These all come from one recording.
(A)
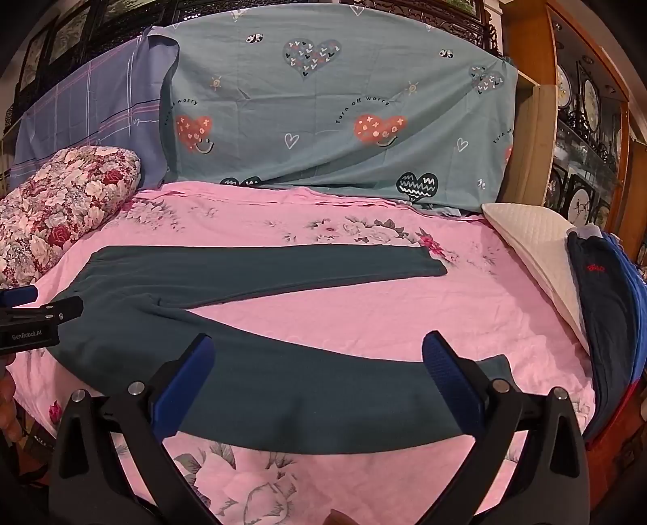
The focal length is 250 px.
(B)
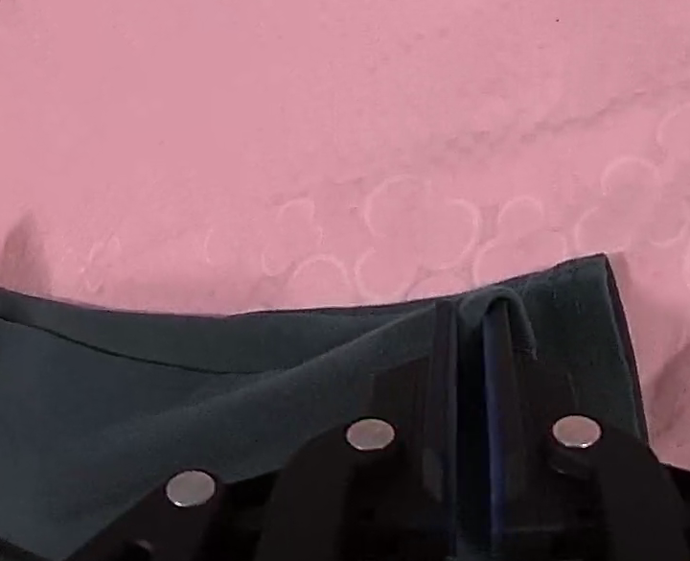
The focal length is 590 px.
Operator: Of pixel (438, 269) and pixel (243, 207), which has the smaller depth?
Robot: pixel (438, 269)
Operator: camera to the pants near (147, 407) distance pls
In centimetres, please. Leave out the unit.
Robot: 20
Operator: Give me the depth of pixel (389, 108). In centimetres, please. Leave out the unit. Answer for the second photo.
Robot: 22
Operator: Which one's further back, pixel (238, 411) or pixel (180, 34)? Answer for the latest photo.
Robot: pixel (180, 34)
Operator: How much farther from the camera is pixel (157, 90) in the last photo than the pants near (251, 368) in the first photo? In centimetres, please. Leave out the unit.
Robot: 6
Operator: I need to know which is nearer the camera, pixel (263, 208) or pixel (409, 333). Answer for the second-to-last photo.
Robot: pixel (409, 333)
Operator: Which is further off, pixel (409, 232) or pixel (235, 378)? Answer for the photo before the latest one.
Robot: pixel (409, 232)
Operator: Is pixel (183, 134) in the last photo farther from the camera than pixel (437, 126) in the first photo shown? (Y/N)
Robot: N
